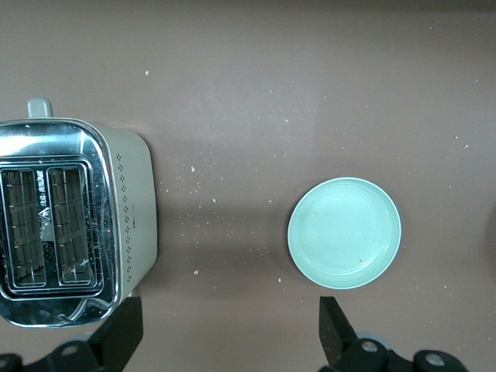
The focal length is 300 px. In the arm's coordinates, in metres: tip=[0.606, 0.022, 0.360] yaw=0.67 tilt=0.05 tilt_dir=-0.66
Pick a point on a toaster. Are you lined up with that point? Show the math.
Toaster: at (74, 232)
Spot straight below the gripper: (242, 196)
Error right in the image ~ -0.211 m
Error up in the image ~ -0.017 m
Image right, in the arm's axes = (cos(yaw), sin(yaw)) = (cos(0.67), sin(0.67)) = (0.784, 0.621)
Image up, in the arm's axes = (-sin(yaw), cos(yaw)) = (-0.621, 0.784)
Move = error right * image right + error up * image up = -0.211 * (0.784, 0.621) + (-0.017) * (-0.621, 0.784) = (-0.155, -0.144) m
Target = tip + move = (0.606, 0.022) + (-0.155, -0.144) = (0.451, -0.122) m
Distance to move = sqrt((-0.155)**2 + (-0.144)**2) = 0.212 m
Lined up (within 0.02 m)? 0.212 >= 0.02, so no
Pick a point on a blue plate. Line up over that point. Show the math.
Blue plate: at (345, 225)
Spot straight below the gripper: (242, 196)
Error right in the image ~ 0.182 m
Error up in the image ~ -0.055 m
Image right, in the arm's axes = (cos(yaw), sin(yaw)) = (cos(0.67), sin(0.67)) = (0.784, 0.621)
Image up, in the arm's axes = (-sin(yaw), cos(yaw)) = (-0.621, 0.784)
Move = error right * image right + error up * image up = 0.182 * (0.784, 0.621) + (-0.055) * (-0.621, 0.784) = (0.177, 0.070) m
Target = tip + move = (0.606, 0.022) + (0.177, 0.070) = (0.783, 0.092) m
Distance to move = sqrt(0.177**2 + 0.070**2) = 0.190 m
Lined up before moving (within 0.02 m)? 0.190 >= 0.02, so no
